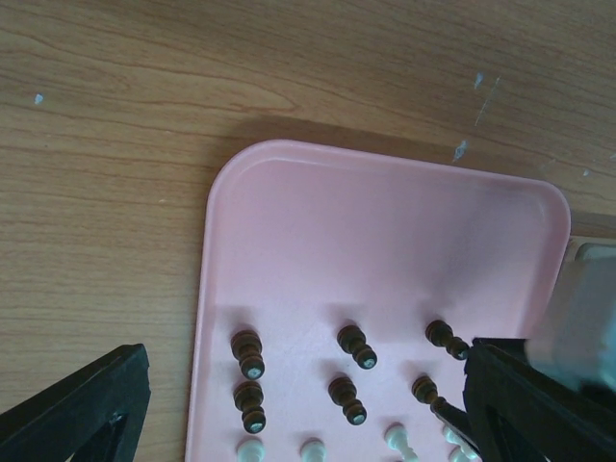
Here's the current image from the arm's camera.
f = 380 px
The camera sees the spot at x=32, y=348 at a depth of 17.4 cm.
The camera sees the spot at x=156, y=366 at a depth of 19.3 cm.
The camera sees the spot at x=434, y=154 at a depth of 20.9 cm.
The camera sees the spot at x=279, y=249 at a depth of 19.4 cm.
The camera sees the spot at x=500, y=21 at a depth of 20.1 cm.
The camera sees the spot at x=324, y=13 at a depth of 17.5 cm.
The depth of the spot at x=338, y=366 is 22.2 cm.
